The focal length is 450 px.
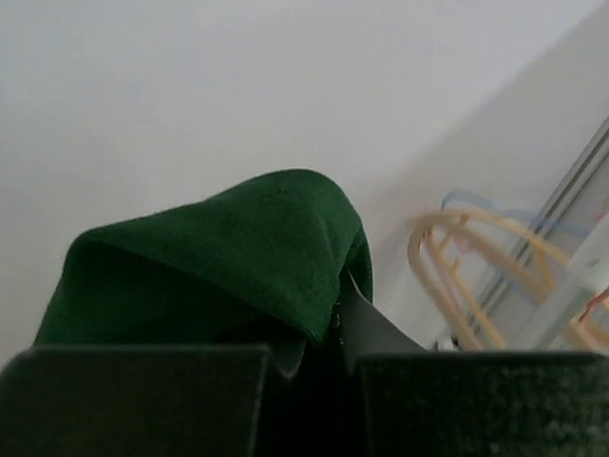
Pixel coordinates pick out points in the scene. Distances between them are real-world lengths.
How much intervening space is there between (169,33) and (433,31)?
0.758 feet

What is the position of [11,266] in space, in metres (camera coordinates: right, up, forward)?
(-0.206, -0.026, 0.326)

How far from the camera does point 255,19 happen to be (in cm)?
30.0

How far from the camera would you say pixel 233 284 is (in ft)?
0.289

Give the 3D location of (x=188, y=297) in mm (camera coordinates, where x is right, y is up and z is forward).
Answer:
(-25, -15, 100)

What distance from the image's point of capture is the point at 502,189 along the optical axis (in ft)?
2.106

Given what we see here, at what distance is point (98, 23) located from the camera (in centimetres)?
25.8

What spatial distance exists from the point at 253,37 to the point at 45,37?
125 millimetres

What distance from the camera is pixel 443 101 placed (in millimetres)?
449

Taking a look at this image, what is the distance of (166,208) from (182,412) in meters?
0.344

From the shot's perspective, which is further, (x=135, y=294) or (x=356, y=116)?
(x=356, y=116)

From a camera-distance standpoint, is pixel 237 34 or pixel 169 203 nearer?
pixel 237 34

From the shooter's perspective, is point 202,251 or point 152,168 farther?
point 152,168

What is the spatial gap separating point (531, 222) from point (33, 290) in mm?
756

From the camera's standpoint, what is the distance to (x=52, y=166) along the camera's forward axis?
0.296 meters

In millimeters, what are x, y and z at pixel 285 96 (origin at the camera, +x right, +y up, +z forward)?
(-15, 104, 350)

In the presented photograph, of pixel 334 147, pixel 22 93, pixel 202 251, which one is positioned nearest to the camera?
pixel 202 251

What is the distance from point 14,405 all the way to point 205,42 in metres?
0.297

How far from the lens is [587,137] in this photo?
0.691 m

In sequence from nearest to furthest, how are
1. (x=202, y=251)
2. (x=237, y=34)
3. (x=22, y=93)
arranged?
(x=202, y=251) < (x=22, y=93) < (x=237, y=34)

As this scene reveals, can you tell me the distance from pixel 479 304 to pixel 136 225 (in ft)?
3.005

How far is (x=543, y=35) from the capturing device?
18.49 inches

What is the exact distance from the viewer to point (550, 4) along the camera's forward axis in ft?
1.457
